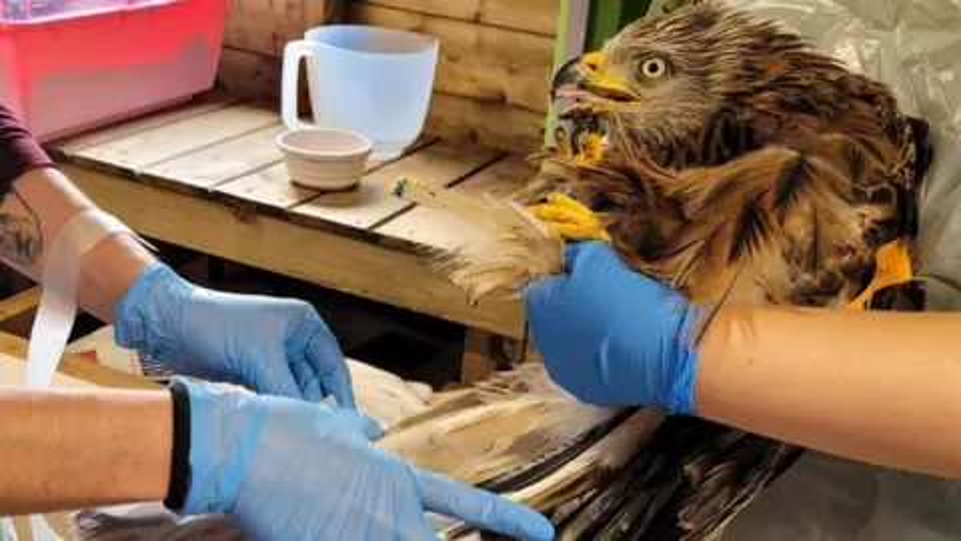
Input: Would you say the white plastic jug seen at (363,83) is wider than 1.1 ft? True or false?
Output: false
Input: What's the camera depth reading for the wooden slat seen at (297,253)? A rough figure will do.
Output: 5 ft
